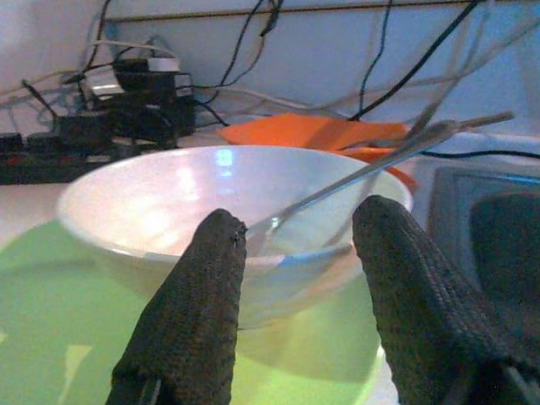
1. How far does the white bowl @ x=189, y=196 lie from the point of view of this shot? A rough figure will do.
Roughly 21 cm from the viewpoint.
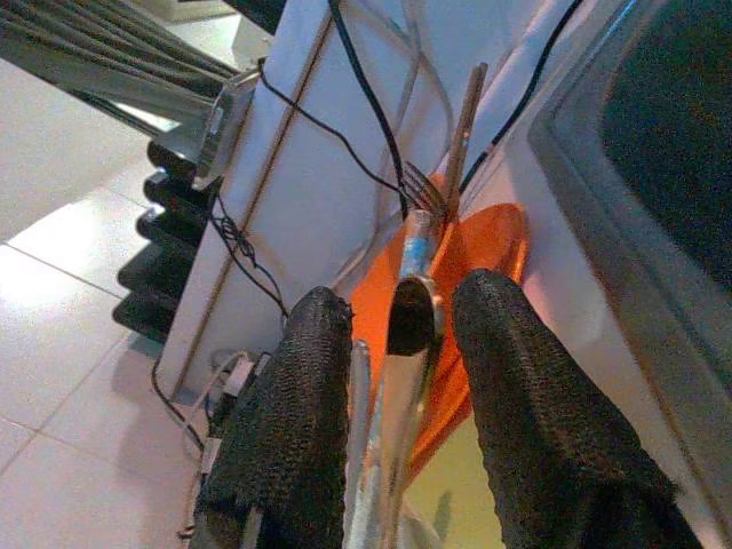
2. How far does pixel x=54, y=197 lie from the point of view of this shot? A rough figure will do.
Roughly 93 cm from the viewpoint.
